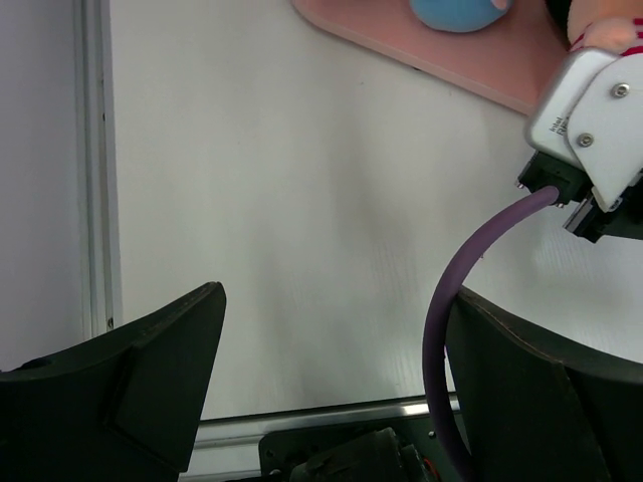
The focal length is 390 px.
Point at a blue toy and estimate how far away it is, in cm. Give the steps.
Location: (449, 15)
Edge pixels: (417, 16), (501, 16)
Apparent size = 501 − 417 = 84 px
Physical size ≈ 7.2 cm
Distance = focal length × physical size ÷ apparent size = 390 × 7.2 ÷ 84 = 33.4 cm
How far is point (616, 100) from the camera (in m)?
0.145
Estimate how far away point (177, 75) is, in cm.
41.8
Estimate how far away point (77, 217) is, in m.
0.436
